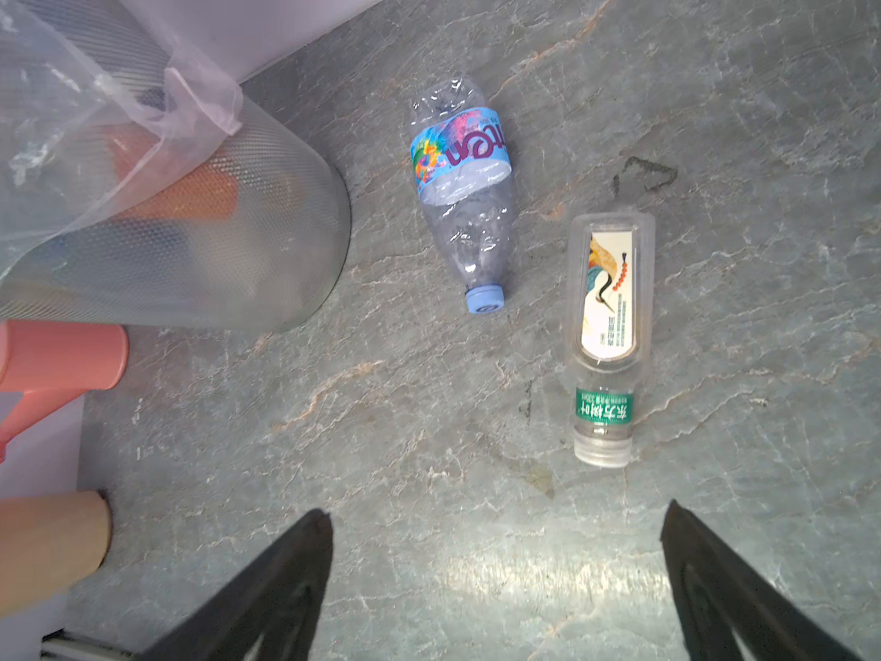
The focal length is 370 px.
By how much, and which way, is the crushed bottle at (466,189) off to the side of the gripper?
Left by 2.6 cm
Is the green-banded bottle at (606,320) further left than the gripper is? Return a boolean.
False
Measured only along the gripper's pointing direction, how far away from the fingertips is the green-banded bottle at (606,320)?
15.7 cm
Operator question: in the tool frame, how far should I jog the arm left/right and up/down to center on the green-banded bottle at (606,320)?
Right by 7.3 cm, down by 2.1 cm
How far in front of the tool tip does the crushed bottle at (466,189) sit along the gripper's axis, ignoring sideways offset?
26.4 cm
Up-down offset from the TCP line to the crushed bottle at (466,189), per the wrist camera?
Up by 4.1 cm
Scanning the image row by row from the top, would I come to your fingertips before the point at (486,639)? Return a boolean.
True
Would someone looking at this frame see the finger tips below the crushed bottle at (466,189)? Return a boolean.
True
